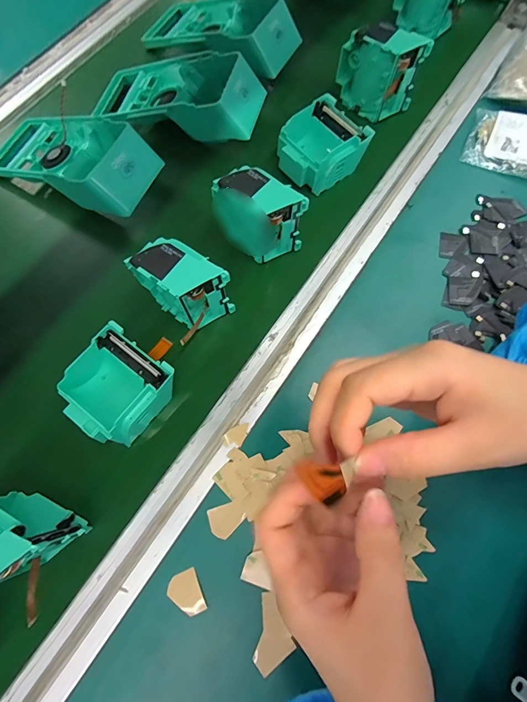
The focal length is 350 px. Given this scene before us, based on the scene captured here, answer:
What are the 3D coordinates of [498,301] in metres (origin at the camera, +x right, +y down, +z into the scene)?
(0.220, -0.047, 0.331)

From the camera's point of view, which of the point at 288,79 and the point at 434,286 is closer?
the point at 434,286

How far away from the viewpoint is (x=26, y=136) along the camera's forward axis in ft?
1.278

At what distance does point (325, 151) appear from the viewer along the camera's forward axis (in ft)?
1.244

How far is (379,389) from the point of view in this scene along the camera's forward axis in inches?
6.21

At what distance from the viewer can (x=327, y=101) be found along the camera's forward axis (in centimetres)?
37.2

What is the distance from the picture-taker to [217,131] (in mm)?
370

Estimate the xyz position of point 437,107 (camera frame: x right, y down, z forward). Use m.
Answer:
(0.200, -0.280, 0.407)

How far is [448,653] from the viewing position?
24.8cm

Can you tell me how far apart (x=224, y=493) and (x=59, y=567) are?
0.135 metres

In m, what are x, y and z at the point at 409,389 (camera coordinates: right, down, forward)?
(0.064, 0.017, 0.156)

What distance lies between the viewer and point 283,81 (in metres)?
0.462

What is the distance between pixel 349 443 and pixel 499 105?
45.8 cm

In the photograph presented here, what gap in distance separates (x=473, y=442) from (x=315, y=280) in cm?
22.4

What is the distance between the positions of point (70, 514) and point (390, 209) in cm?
40.8

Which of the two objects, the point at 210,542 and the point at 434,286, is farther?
the point at 434,286

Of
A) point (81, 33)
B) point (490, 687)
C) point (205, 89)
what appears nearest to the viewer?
point (490, 687)

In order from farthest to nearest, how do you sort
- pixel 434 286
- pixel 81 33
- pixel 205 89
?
pixel 81 33 → pixel 205 89 → pixel 434 286

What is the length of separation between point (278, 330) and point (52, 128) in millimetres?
335

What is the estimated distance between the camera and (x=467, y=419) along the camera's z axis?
0.506 feet

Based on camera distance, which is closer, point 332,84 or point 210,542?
point 210,542

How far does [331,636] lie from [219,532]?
0.138 meters

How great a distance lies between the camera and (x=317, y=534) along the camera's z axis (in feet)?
0.660
